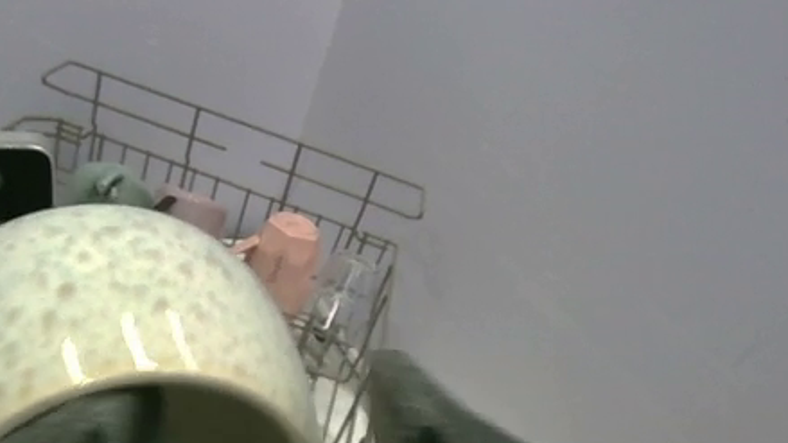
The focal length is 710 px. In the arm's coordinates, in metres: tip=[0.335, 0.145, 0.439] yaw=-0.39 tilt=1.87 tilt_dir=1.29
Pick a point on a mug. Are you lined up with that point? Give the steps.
Mug: at (69, 304)
Where the gripper would land if lowered straight down: (265, 358)
Offset right in the image ≈ -0.039 m
Offset up in the image ≈ -0.016 m (measured in the arm's xy plane; from this camera angle, the point appears above the landing spot)
Image right, in the arm's axes = (cos(yaw), sin(yaw)) = (cos(-0.39), sin(-0.39)) = (0.925, -0.380)
Image up, in the arm's axes = (-sin(yaw), cos(yaw)) = (0.380, 0.925)
Move = offset right × image right + offset up × image up = -0.039 × (0.925, -0.380) + (-0.016) × (0.380, 0.925) = (-0.042, 0.000) m
New position = tip + move = (0.335, 0.145) + (-0.042, 0.000) = (0.293, 0.145) m
Distance to move = √((-0.042)² + 0.000²) = 0.042 m
Lined up (within 0.02 m)? 0.042 ≥ 0.02, so no
